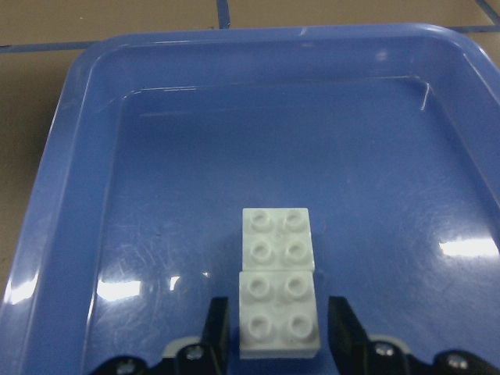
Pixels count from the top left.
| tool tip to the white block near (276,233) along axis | 1.4 centimetres |
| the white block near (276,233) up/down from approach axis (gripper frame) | 3.5 centimetres up |
